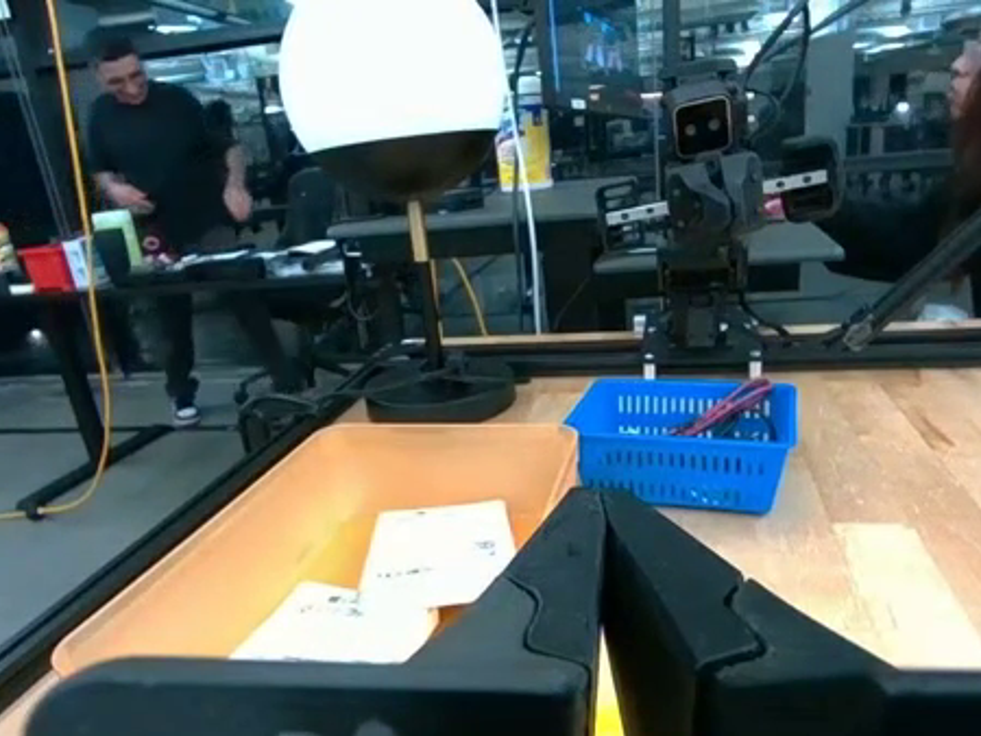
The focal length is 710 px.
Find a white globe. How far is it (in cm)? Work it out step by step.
Position in the image: (391, 64)
Endpoints: (282, 99), (504, 99)
Size in pixels = 504 - 282 = 222 px
Actual size ≈ 19.1 cm
Depth = focal length · actual size / size in pixels = 710 · 19.1 / 222 = 61.1 cm
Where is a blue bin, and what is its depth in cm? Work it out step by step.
Position in the image: (700, 471)
Endpoints: (580, 440), (789, 449)
Size in pixels = √((789 - 580)² + (449 - 440)²) = 209 px
Actual size ≈ 13.3 cm
Depth = focal length · actual size / size in pixels = 710 · 13.3 / 209 = 45.2 cm
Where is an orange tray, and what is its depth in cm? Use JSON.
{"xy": [288, 534], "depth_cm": 45.0}
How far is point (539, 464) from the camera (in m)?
0.47
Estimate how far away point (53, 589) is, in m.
2.06
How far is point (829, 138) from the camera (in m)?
0.55
